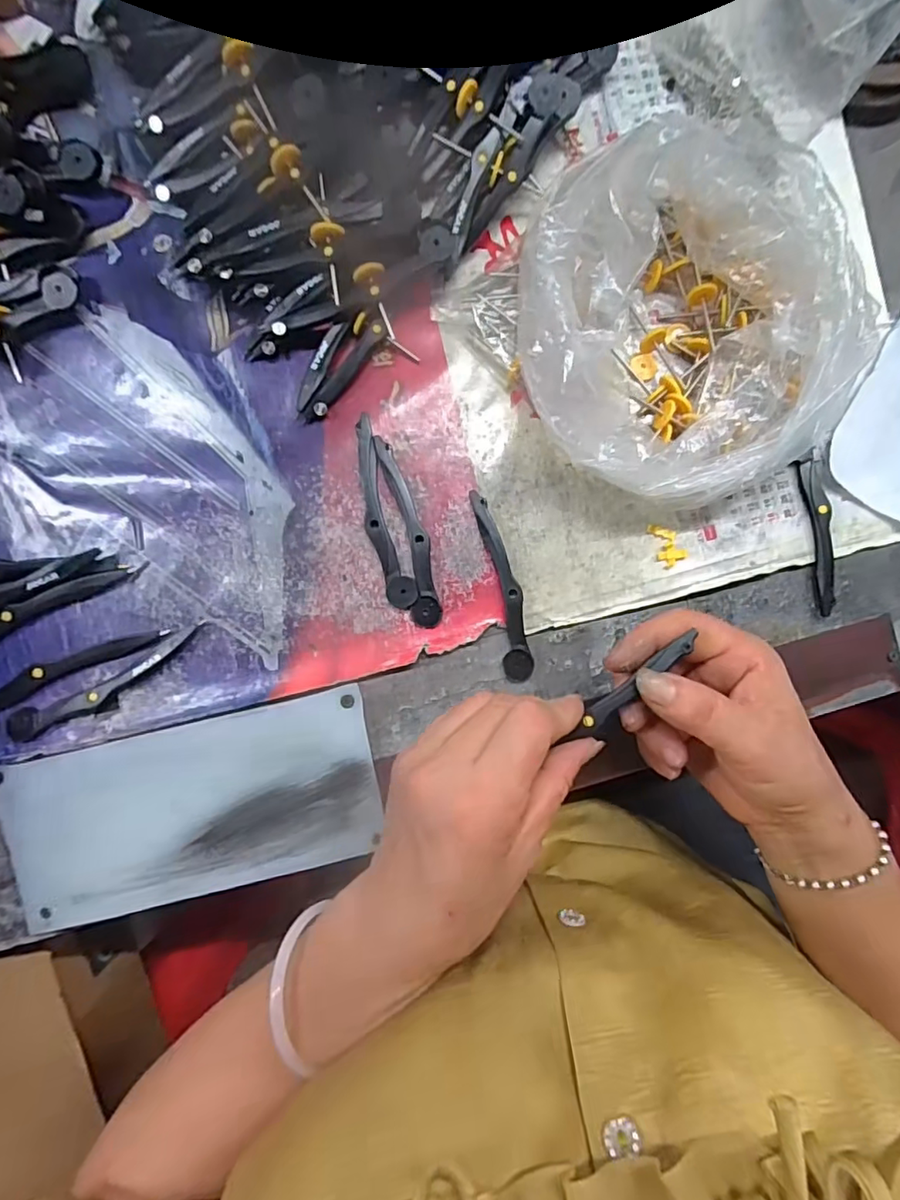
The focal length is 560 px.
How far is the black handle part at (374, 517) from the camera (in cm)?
32.5
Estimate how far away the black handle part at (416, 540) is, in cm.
32.6
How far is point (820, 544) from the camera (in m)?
0.339
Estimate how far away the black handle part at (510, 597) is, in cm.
33.1
